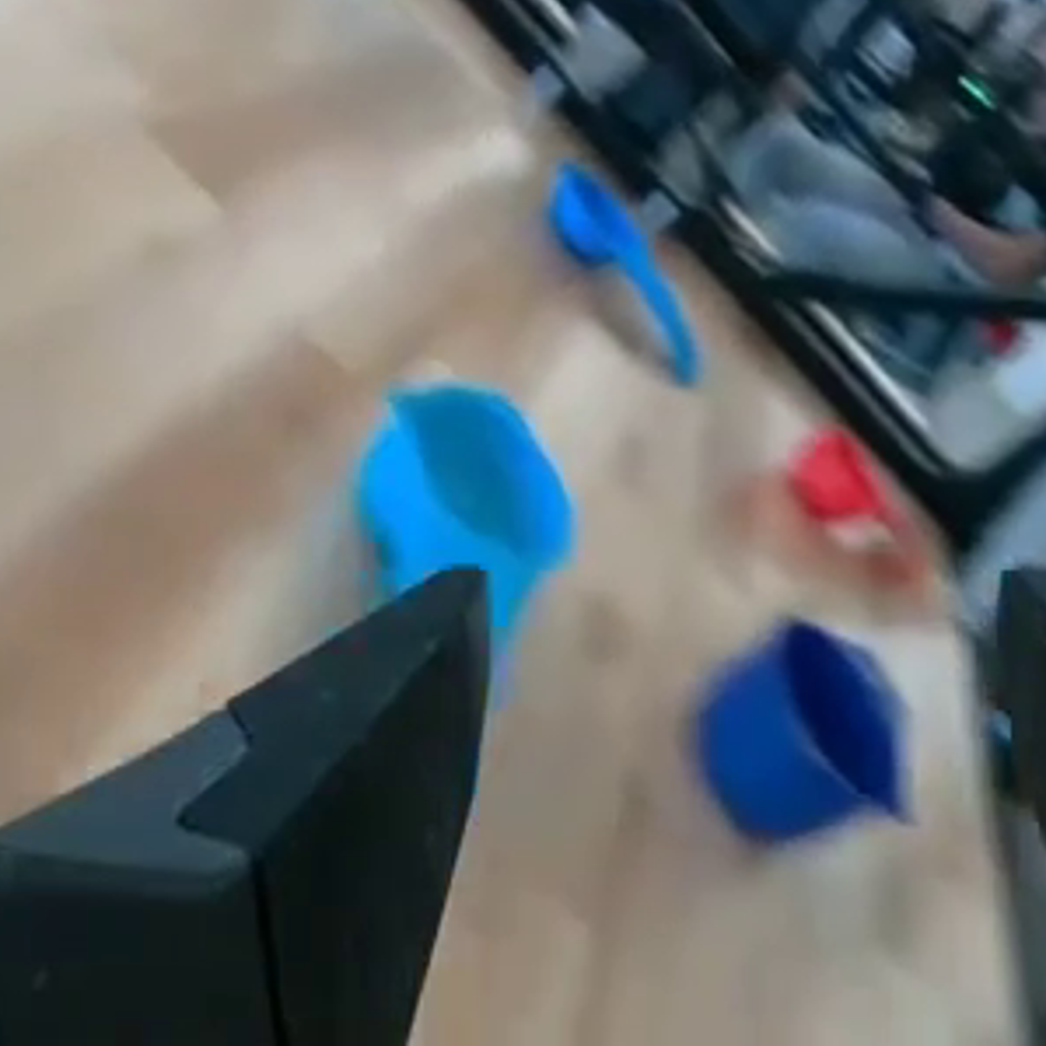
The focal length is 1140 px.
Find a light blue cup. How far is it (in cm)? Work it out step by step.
Position in the image: (425, 484)
Edge pixels: (364, 459), (553, 566)
Size in pixels = √((553 − 364)² + (566 − 459)²) = 217 px
True size ≈ 6.5 cm
Distance = focal length × true size ÷ size in pixels = 1140 × 6.5 ÷ 217 = 34.1 cm
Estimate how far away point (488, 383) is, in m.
0.452
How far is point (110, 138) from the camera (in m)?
0.361
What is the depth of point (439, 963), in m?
0.269
